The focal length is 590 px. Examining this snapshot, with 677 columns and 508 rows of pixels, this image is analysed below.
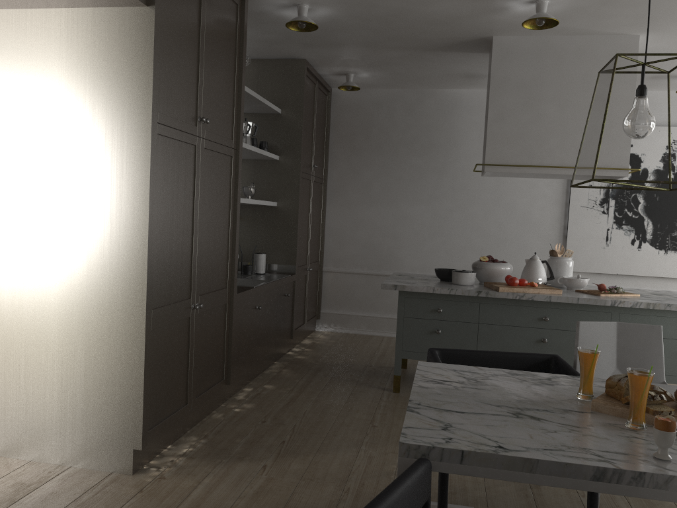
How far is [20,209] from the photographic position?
2.51 meters

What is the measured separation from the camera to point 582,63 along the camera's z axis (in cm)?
378

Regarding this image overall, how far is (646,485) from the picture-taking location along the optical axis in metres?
1.35

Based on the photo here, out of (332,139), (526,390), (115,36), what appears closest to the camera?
(526,390)

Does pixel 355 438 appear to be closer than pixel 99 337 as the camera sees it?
No

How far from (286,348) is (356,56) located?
2375mm

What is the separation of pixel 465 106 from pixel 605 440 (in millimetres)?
4376

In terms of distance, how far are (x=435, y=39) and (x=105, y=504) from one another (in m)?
3.38

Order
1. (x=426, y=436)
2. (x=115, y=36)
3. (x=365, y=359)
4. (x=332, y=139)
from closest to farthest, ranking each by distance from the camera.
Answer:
(x=426, y=436) → (x=115, y=36) → (x=365, y=359) → (x=332, y=139)

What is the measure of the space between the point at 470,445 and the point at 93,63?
207cm

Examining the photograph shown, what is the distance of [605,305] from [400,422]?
145 cm

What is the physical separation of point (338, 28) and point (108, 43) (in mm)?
1874

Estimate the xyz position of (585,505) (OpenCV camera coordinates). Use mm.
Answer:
(1016, 1032, 2413)

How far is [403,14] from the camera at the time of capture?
356 cm

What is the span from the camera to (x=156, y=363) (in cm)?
260

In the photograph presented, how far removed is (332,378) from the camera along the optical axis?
13.5ft

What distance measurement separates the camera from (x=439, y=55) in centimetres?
438

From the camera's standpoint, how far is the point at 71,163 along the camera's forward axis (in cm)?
245

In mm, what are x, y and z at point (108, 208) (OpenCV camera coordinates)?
(-955, -191, 2431)

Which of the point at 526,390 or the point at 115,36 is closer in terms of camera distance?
the point at 526,390

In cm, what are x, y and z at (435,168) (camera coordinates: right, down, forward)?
(92, -81, 555)

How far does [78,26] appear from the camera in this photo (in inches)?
95.1

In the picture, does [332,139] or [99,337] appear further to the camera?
[332,139]
